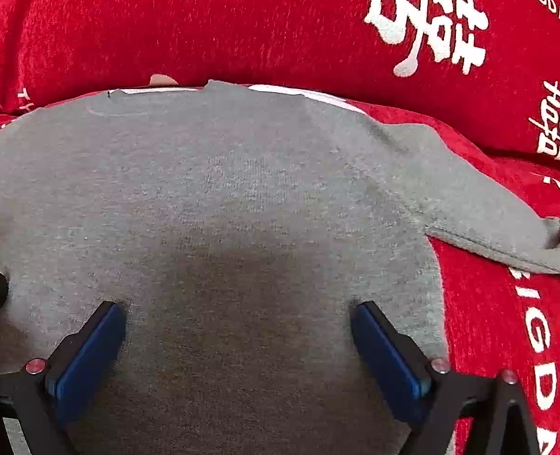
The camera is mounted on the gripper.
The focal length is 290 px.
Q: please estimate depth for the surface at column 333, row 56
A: Somewhere near 287 millimetres.
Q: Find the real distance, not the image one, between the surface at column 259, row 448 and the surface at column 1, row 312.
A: They're about 133 millimetres apart.
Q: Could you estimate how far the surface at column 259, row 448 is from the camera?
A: Somewhere near 77 millimetres.
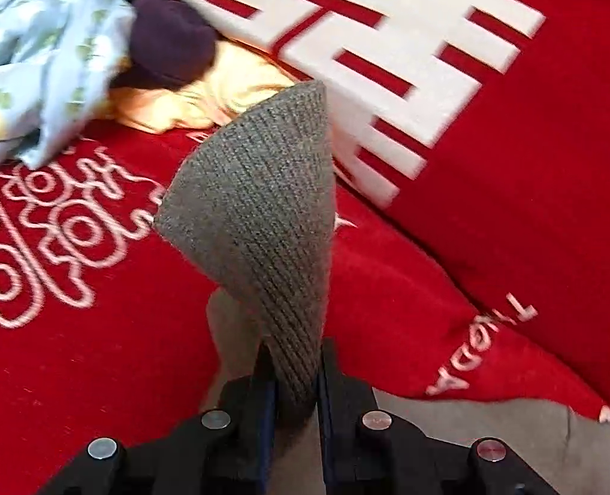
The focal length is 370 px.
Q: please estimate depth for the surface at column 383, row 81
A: Somewhere near 315 millimetres.
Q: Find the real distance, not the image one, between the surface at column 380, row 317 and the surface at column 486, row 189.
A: They're about 149 millimetres apart.
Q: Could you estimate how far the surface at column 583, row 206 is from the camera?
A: Somewhere near 262 millimetres.
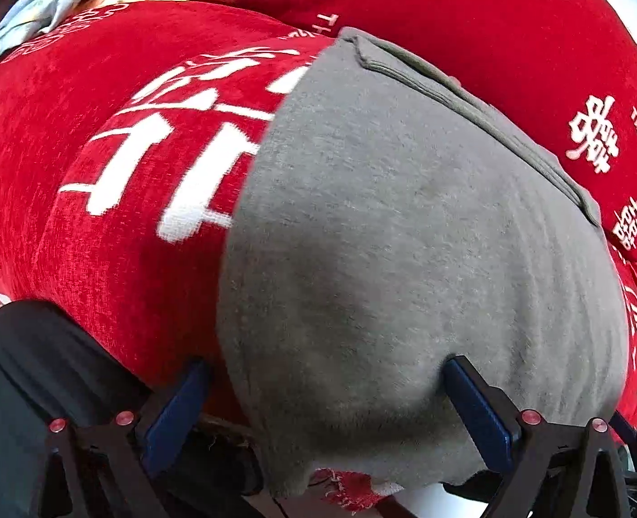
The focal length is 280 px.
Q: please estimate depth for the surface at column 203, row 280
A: Somewhere near 94 millimetres.
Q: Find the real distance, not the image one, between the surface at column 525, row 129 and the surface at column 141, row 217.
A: They're about 621 millimetres apart.
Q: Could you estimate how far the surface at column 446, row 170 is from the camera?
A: Somewhere near 125 millimetres.
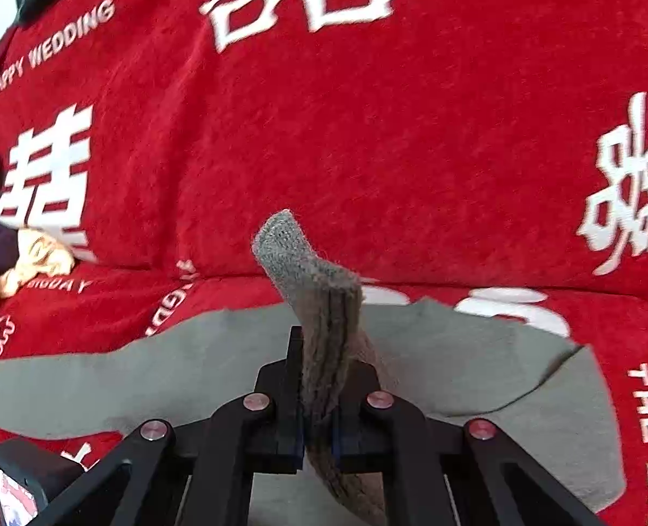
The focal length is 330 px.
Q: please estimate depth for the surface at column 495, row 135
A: Somewhere near 264 millimetres.
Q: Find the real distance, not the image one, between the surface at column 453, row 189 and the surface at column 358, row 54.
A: They're about 156 millimetres apart.
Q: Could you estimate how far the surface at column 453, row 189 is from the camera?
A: Somewhere near 295 millimetres.
